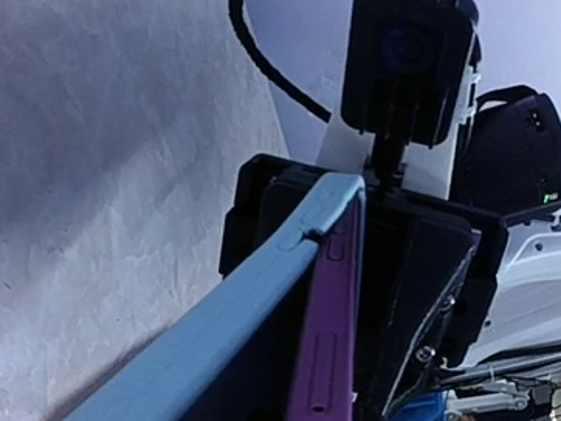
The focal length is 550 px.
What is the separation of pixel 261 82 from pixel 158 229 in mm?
326

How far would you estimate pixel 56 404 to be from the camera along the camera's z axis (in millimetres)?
192

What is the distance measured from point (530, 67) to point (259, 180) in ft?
1.836

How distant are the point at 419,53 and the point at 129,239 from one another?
0.592 feet

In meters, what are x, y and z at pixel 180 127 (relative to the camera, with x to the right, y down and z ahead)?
(-0.066, -0.054, 0.356)

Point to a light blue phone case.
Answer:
(166, 392)

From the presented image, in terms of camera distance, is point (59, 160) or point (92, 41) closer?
point (59, 160)

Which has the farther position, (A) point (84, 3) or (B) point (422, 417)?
(B) point (422, 417)

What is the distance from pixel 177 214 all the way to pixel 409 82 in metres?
0.210

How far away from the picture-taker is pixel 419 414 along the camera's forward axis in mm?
854

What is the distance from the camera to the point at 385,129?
0.164 metres

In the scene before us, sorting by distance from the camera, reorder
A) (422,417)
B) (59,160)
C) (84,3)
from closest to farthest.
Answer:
(59,160) < (84,3) < (422,417)

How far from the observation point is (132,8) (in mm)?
310

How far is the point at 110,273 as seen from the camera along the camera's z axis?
249mm

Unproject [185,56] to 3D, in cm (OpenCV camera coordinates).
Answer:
(-7.0, -11.1, 38.5)

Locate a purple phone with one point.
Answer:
(329, 407)

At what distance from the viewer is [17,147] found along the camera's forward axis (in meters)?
0.198

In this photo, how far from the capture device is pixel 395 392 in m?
0.174

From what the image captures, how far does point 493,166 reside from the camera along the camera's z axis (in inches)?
9.77
